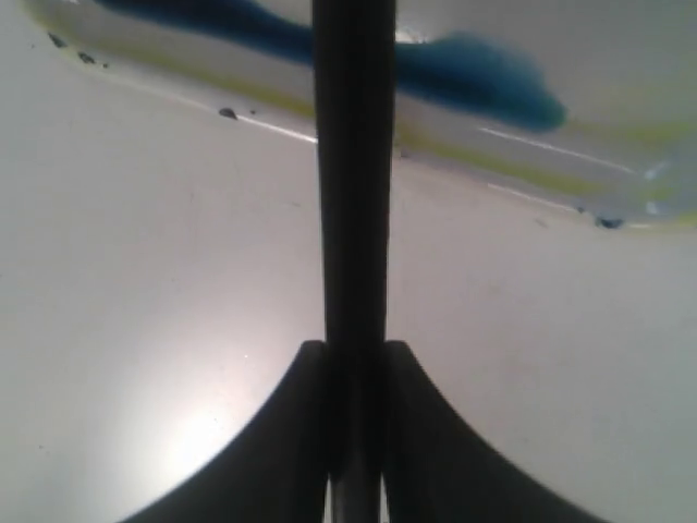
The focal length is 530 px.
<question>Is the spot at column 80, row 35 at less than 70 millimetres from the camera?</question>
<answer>no</answer>
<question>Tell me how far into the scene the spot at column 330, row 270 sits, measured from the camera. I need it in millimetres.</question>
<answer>I'd say 105 millimetres.</answer>
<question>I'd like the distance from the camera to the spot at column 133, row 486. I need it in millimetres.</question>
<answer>The spot at column 133, row 486 sits about 327 millimetres away.</answer>
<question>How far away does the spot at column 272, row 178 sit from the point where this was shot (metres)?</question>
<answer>The depth is 0.163 metres.</answer>
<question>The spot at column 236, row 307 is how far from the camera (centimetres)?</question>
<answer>Close to 20.4 centimetres.</answer>
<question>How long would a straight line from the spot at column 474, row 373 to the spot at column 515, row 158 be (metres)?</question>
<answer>Straight line: 0.091 metres.</answer>
